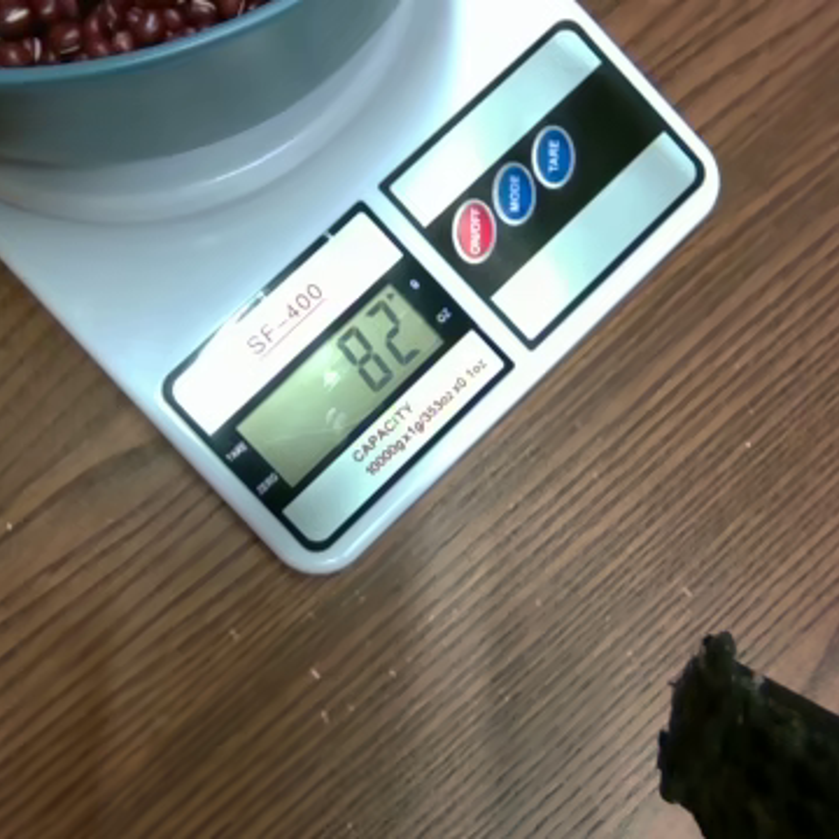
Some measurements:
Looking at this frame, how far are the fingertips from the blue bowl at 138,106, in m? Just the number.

0.092

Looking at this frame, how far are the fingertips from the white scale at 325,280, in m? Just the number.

0.110

